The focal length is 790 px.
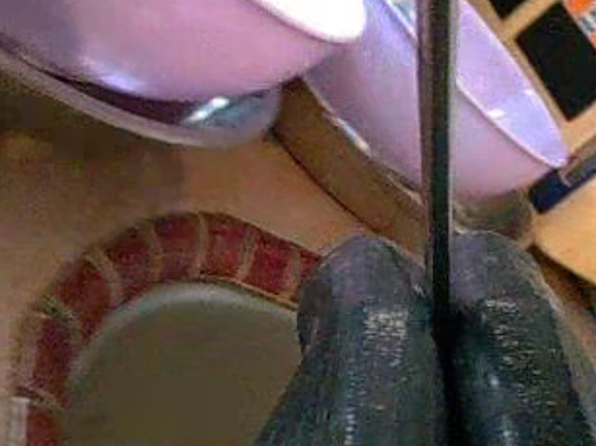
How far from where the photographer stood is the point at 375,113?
269 mm

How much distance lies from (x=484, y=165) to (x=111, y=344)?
150mm

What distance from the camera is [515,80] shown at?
35.9 centimetres

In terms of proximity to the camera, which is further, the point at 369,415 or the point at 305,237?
the point at 305,237

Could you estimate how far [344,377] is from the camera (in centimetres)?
6.6

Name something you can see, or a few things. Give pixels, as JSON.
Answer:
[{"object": "thin black strand", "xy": [441, 8]}]

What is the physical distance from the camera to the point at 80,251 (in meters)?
0.180

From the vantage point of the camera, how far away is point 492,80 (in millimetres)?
356

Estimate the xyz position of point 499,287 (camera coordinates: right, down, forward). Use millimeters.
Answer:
(20, 6, 76)

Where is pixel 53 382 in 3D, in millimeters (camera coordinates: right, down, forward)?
(-47, 31, 156)

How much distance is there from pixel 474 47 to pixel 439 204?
30.9 centimetres

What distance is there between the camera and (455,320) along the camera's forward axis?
7.8cm

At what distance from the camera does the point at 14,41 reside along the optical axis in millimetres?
176

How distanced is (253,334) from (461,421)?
0.183m

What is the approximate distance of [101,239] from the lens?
0.617 ft

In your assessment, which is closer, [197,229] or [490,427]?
[490,427]

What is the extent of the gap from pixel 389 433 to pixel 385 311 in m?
0.016

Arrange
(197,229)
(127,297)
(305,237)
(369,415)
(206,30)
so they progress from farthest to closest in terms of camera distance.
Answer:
1. (305,237)
2. (197,229)
3. (127,297)
4. (206,30)
5. (369,415)
